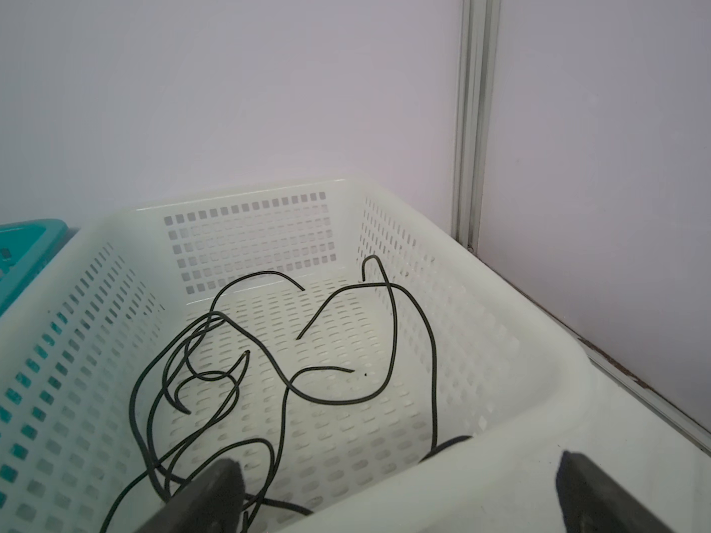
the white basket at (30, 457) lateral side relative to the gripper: left
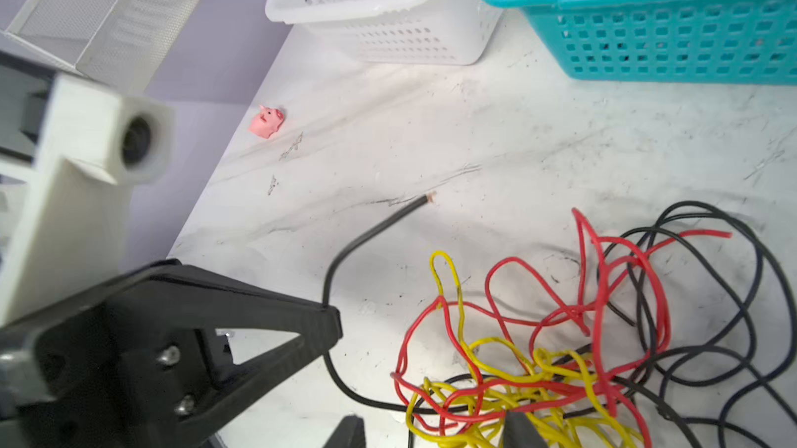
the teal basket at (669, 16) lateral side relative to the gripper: right
